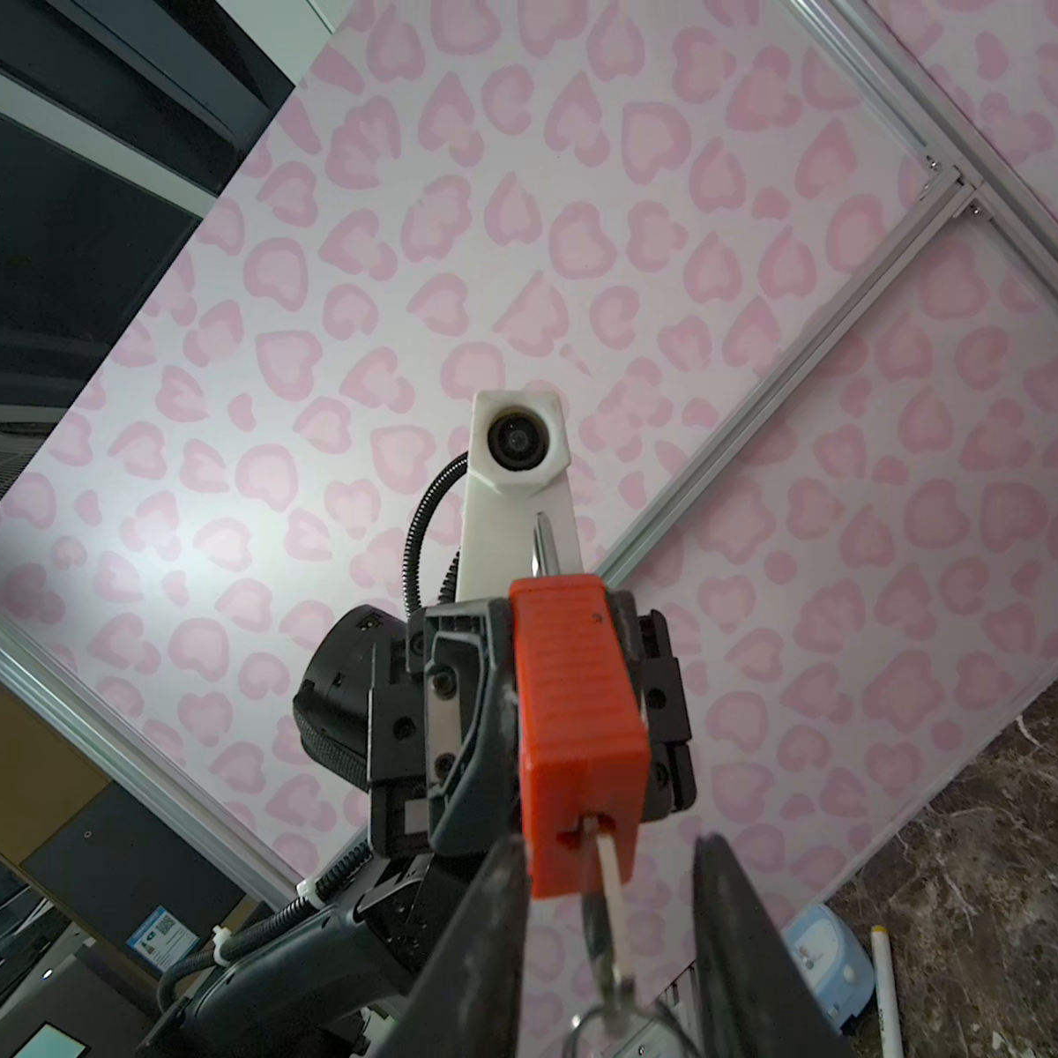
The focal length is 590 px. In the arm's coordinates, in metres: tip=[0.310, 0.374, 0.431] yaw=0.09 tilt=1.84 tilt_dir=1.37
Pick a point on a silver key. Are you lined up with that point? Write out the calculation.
Silver key: at (614, 904)
Going straight down, the gripper lands at: (599, 870)
Error right in the picture: about 0.000 m
Error up in the picture: about -0.003 m
Picture right, in the arm's axes = (cos(yaw), sin(yaw)) = (cos(0.09), sin(0.09)) = (0.996, 0.090)
Picture up, in the arm's axes = (-sin(yaw), cos(yaw)) = (-0.090, 0.996)
Move = error right * picture right + error up * picture up = 0.000 * (0.996, 0.090) + (-0.003) * (-0.090, 0.996) = (0.000, -0.003) m
Target = tip + move = (0.310, 0.374) + (0.000, -0.003) = (0.310, 0.371) m
Length of the move = sqrt(0.000^2 + (-0.003)^2) = 0.003 m
Lined up (within 0.02 m)? 0.003 < 0.02, so yes
